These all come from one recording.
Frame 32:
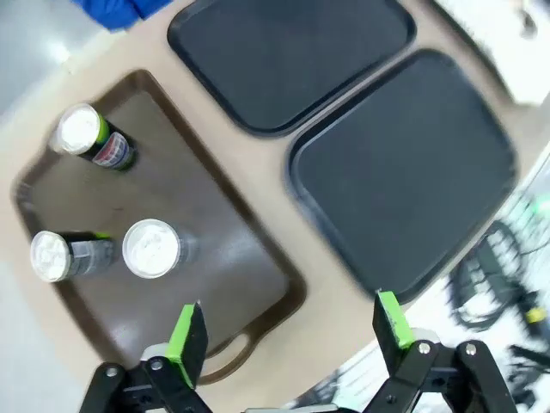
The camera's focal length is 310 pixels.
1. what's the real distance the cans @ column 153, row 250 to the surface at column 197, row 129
19.4 centimetres
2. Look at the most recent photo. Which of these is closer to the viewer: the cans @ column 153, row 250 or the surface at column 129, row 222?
the cans @ column 153, row 250
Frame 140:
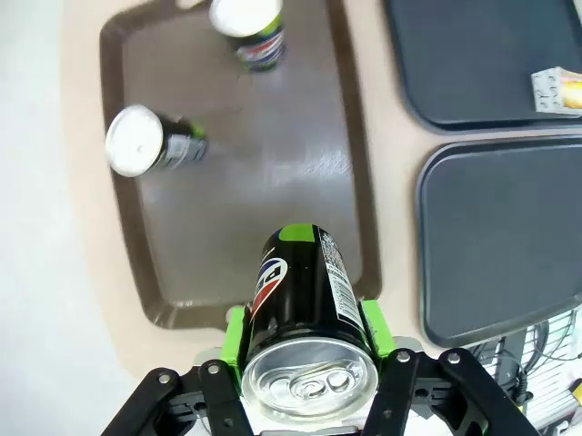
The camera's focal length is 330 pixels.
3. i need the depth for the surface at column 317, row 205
35.8 centimetres
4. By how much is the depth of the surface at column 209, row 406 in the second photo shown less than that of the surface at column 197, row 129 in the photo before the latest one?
30.3 centimetres
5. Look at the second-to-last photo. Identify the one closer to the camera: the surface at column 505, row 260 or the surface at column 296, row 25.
the surface at column 296, row 25
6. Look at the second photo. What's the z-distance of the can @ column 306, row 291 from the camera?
12.7 centimetres
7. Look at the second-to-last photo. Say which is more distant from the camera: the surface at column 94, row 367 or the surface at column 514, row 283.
the surface at column 514, row 283
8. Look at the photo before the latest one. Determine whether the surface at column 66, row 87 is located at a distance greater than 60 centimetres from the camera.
no
